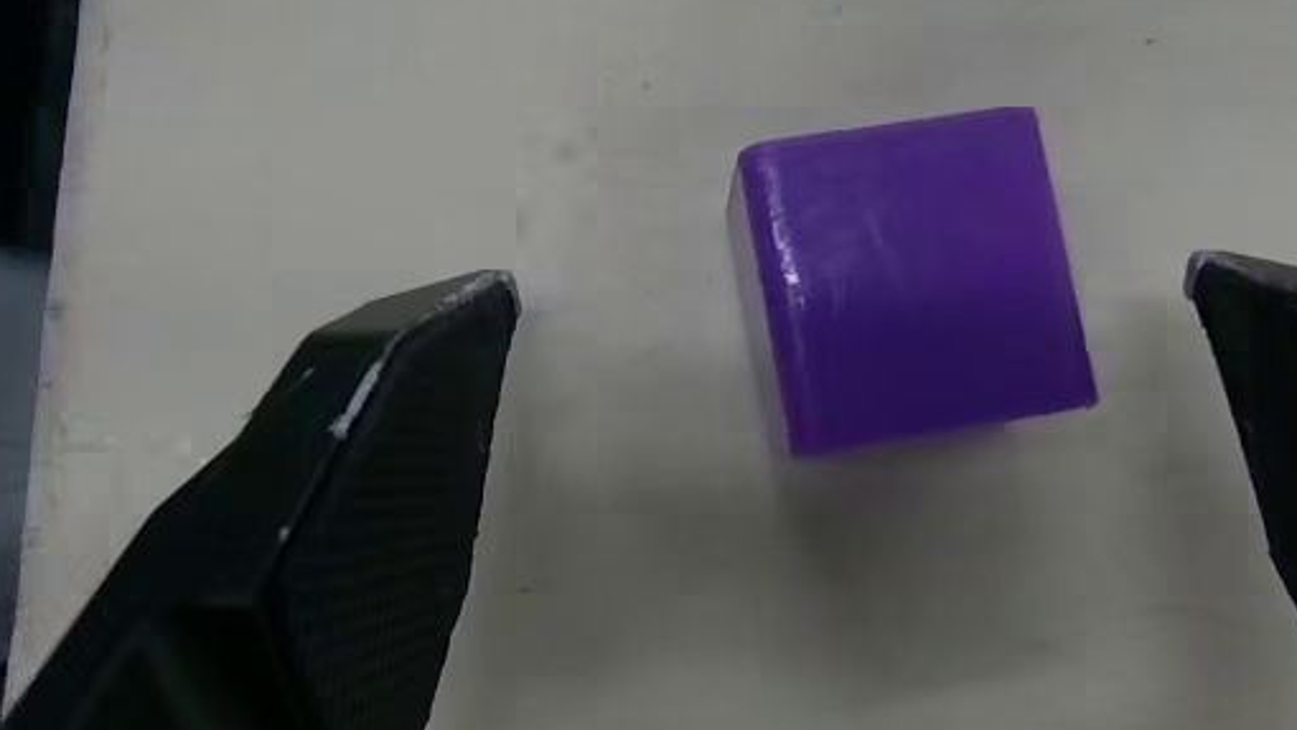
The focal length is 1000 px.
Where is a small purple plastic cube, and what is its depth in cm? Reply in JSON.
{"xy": [914, 281], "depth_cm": 8.9}
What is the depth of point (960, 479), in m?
0.106
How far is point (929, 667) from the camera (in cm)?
10.2
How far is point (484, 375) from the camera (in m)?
0.093
